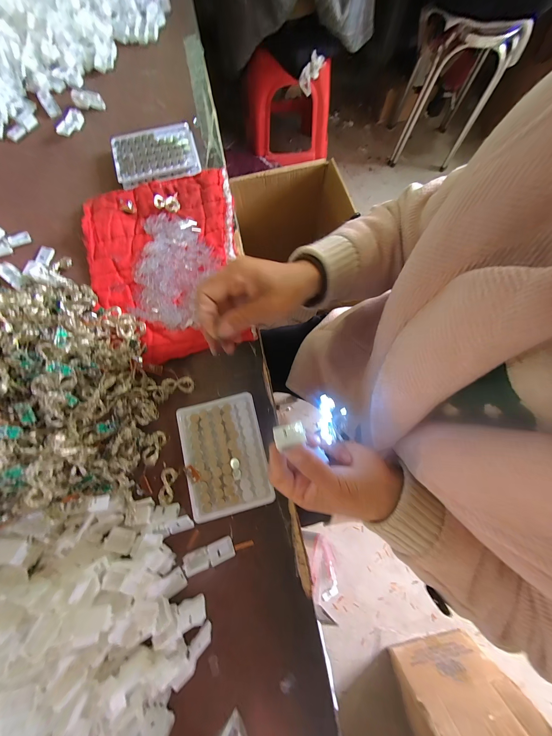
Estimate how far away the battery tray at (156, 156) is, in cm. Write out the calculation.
Edge pixels: (114, 164), (196, 146)
Actual span ~ 14.1 cm
Span in the image = sqrt((196 - 114)**2 + (164 - 146)**2) = 84 px
Focal length ~ 250 px
Depth = focal length * actual span / span in the image = 250 * 14.1 / 84 = 42.0 cm
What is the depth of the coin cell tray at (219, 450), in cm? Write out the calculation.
Edge pixels: (209, 401), (236, 514)
Actual span ~ 14.1 cm
Span in the image = sqrt((236 - 209)**2 + (514 - 401)**2) = 116 px
Depth = focal length * actual span / span in the image = 250 * 14.1 / 116 = 30.4 cm
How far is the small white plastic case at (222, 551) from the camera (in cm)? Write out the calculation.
Edge pixels: (208, 557), (233, 545)
Actual span ~ 3.2 cm
Span in the image = sqrt((233 - 208)**2 + (557 - 545)**2) = 28 px
Depth = focal length * actual span / span in the image = 250 * 3.2 / 28 = 28.6 cm
